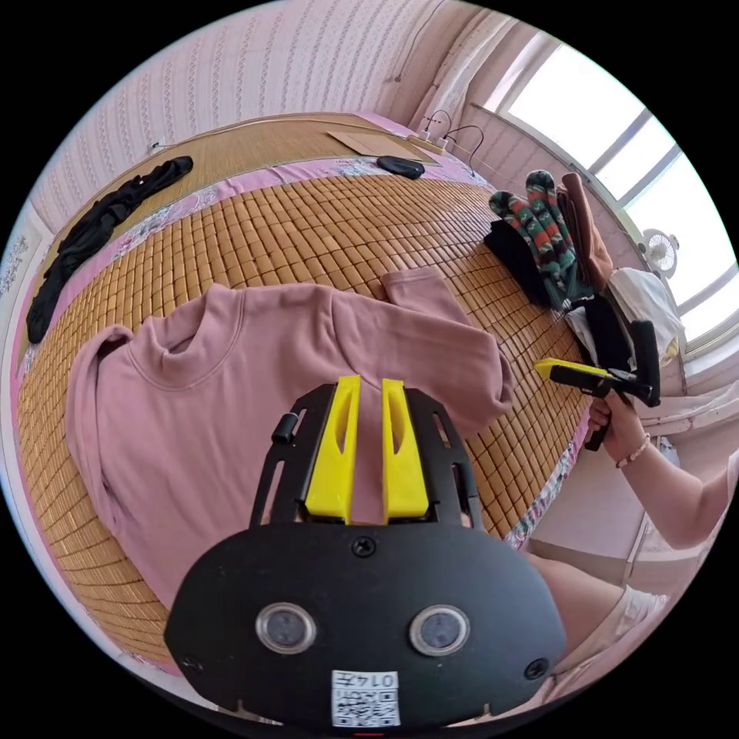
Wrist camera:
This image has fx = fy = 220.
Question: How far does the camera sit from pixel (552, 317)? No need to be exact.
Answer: ~48 cm

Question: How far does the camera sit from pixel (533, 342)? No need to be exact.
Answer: ~41 cm

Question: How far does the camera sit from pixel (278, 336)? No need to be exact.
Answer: ~28 cm

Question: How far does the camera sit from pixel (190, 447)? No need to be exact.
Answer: ~21 cm

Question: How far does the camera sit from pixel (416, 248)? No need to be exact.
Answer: ~40 cm

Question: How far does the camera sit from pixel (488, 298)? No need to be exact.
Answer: ~41 cm

